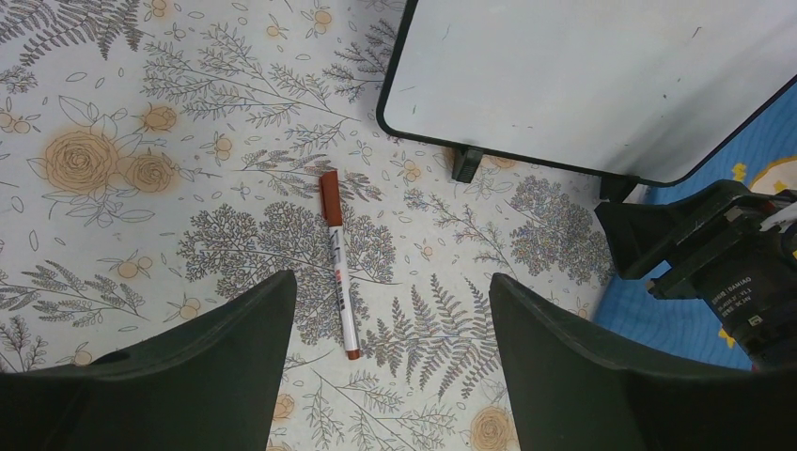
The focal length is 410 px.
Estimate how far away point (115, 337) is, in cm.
26.1
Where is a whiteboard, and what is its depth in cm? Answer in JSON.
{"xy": [610, 86], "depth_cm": 28.9}
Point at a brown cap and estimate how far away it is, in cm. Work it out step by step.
Location: (330, 192)
Endpoints: (327, 172), (333, 226)
Apparent span = sqrt((333 - 327)^2 + (226 - 172)^2) = 54 px
Real span ≈ 4.0 cm
Depth = focal length * real span / apparent span = 410 * 4.0 / 54 = 30.4 cm
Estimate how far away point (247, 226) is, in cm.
29.1
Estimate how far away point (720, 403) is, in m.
0.047
